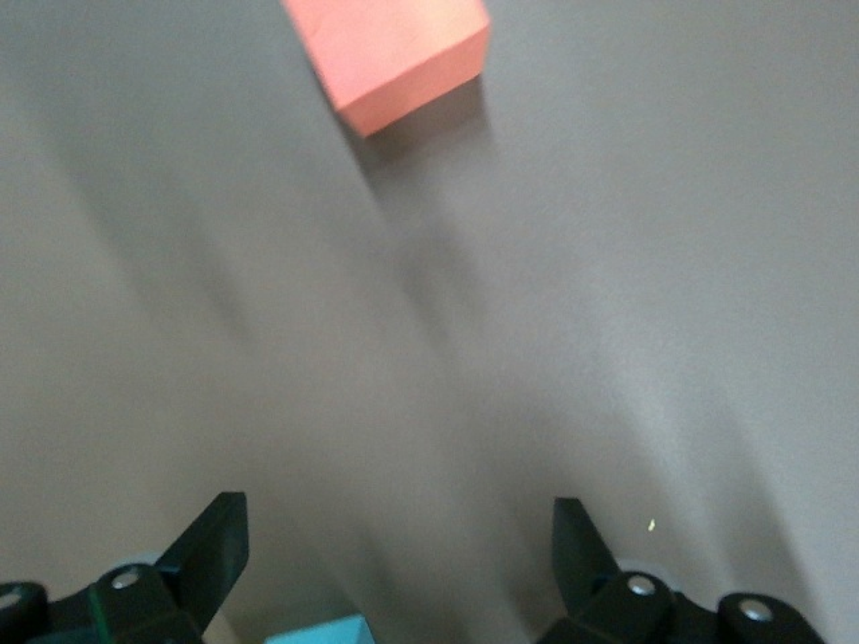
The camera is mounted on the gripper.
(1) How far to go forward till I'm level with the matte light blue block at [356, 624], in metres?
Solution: 0.104 metres forward.
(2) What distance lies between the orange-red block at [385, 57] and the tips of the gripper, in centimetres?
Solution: Close to 15.5 centimetres.
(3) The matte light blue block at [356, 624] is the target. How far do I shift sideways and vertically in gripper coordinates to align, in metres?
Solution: Go 0.031 metres left and 0.107 metres down.
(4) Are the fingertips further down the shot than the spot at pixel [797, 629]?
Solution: No.
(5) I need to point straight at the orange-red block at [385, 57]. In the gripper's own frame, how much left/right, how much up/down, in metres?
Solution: The gripper should go 0.006 metres left and 0.153 metres up.
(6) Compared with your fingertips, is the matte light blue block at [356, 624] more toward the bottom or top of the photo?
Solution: The matte light blue block at [356, 624] is nearer the bottom of the photo than the fingertips.
